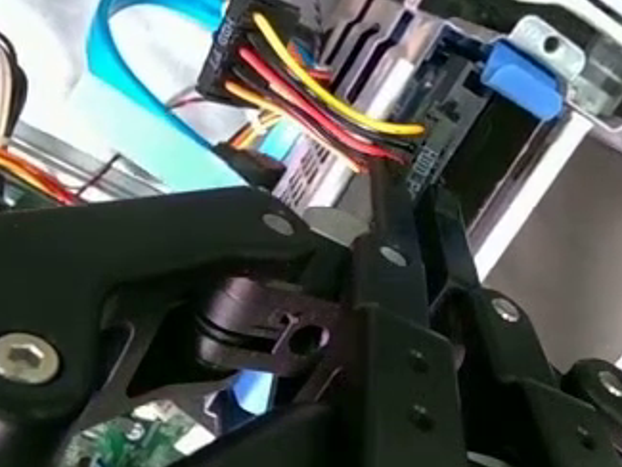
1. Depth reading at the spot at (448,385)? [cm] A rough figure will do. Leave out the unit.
9
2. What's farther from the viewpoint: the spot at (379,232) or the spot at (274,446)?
spot at (379,232)
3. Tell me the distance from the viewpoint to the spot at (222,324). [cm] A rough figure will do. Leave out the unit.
11
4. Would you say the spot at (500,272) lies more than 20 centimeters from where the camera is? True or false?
True
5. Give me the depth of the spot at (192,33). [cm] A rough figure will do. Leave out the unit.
30
